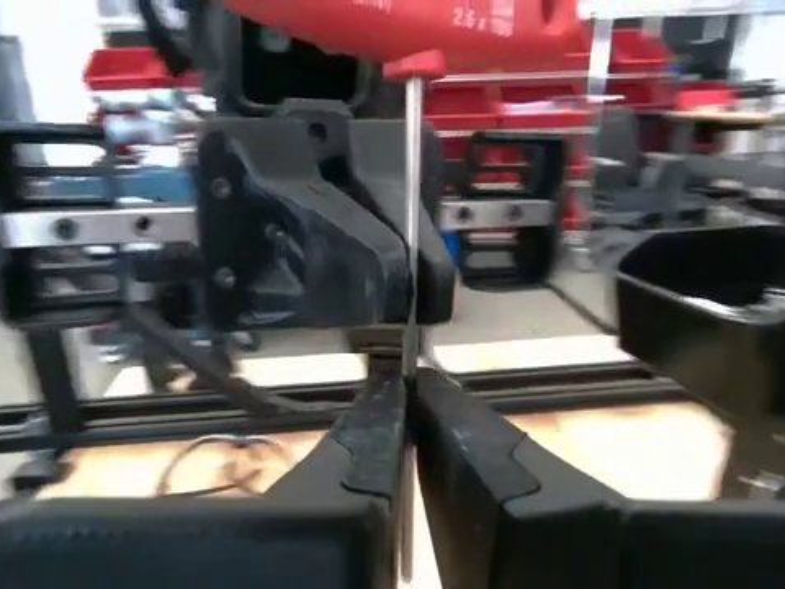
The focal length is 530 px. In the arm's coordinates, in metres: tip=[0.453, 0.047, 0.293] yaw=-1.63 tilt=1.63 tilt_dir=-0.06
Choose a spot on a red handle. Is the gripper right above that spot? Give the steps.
Red handle: at (404, 33)
Where the gripper would land: (407, 387)
Offset right in the picture ≈ 0.002 m
Offset up in the picture ≈ 0.000 m
Picture right, in the arm's axes = (cos(yaw), sin(yaw)) = (cos(-1.63), sin(-1.63)) = (-0.059, -0.998)
Picture up, in the arm's axes = (-sin(yaw), cos(yaw)) = (0.998, -0.059)
Move = offset right * picture right + offset up * picture up = 0.002 * (-0.059, -0.998) + 0.000 * (0.998, -0.059) = (0.000, -0.002) m
New position = tip + move = (0.453, 0.047) + (0.000, -0.002) = (0.453, 0.045) m
Length of the move = sqrt(0.000^2 + (-0.002)^2) = 0.002 m
Lined up (within 0.02 m)? 0.002 < 0.02, so yes
